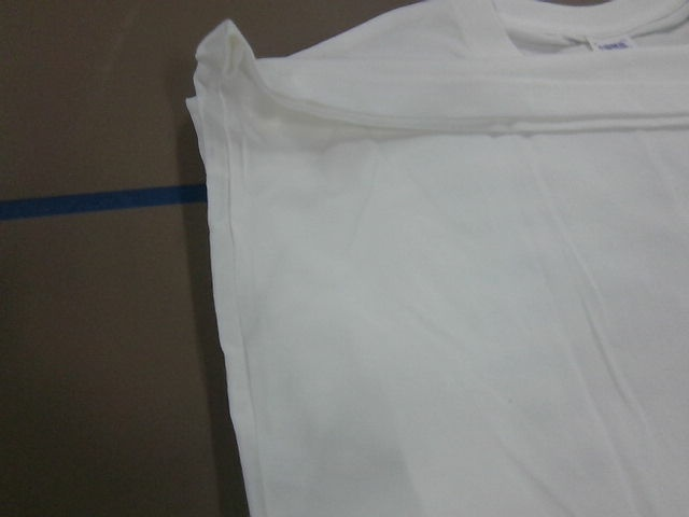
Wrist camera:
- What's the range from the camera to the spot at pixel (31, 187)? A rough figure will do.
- 23 centimetres
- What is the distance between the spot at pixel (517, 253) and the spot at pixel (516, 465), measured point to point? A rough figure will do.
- 10 centimetres
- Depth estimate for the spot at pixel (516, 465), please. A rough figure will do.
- 21 centimetres
